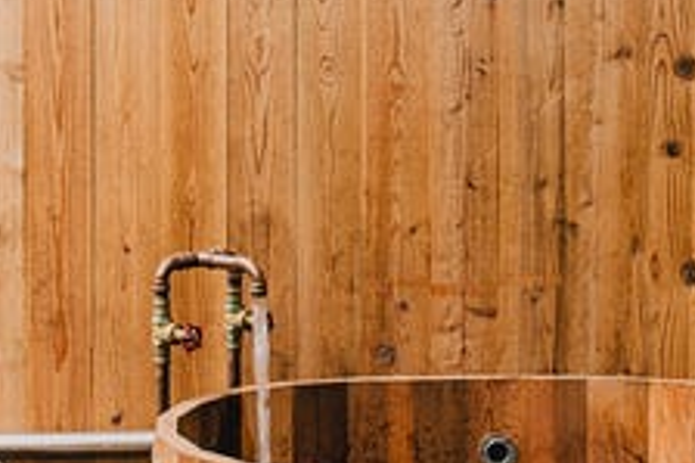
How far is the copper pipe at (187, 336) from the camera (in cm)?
294.3
